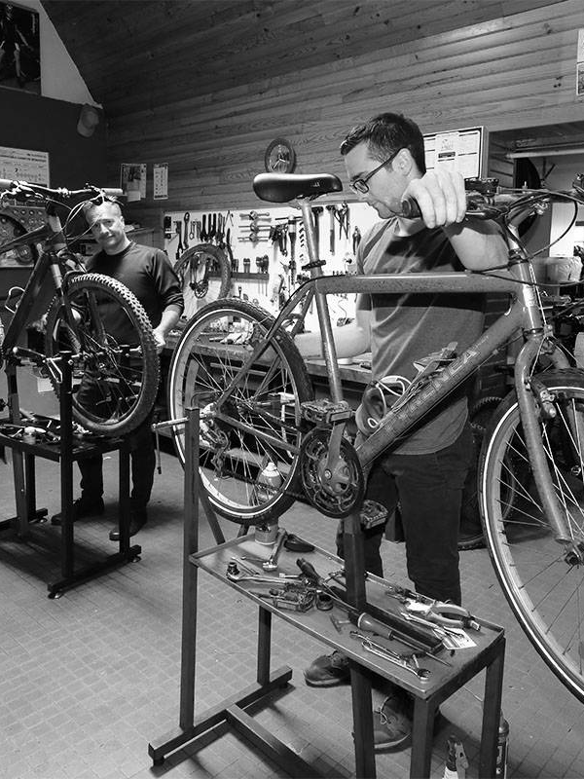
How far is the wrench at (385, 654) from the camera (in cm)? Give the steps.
Edges: (350, 632), (430, 673)
Physical span across the view ~ 18.1 cm
Apparent span = sqrt((430 - 350)**2 + (673 - 632)**2) = 90 px
Focal length ~ 680 px
Depth = focal length * physical span / apparent span = 680 * 18.1 / 90 = 136.8 cm
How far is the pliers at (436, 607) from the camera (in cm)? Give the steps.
Edges: (387, 592), (485, 625)
Physical span across the view ~ 22.7 cm
Apparent span = sqrt((485 - 387)**2 + (625 - 592)**2) = 103 px
Depth = focal length * physical span / apparent span = 680 * 22.7 / 103 = 149.9 cm
